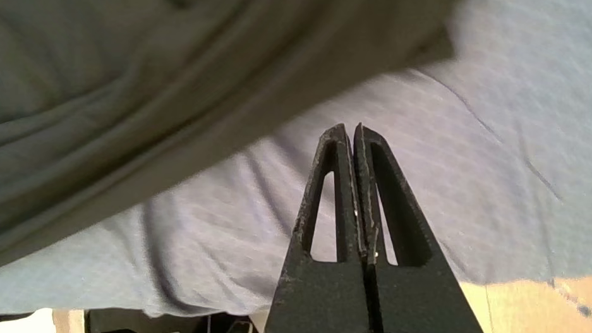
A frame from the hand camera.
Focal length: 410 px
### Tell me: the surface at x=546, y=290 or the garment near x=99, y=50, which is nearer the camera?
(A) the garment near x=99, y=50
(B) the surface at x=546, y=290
A

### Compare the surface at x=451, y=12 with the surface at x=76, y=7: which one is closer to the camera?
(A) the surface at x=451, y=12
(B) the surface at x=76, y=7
A

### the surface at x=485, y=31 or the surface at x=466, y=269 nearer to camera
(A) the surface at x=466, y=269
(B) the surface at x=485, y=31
B

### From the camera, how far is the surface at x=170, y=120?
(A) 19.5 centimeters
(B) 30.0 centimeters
A

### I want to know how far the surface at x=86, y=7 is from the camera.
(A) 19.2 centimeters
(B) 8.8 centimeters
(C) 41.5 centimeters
A

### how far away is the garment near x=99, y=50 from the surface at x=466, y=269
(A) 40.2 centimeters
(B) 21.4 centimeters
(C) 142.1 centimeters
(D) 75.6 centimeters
B

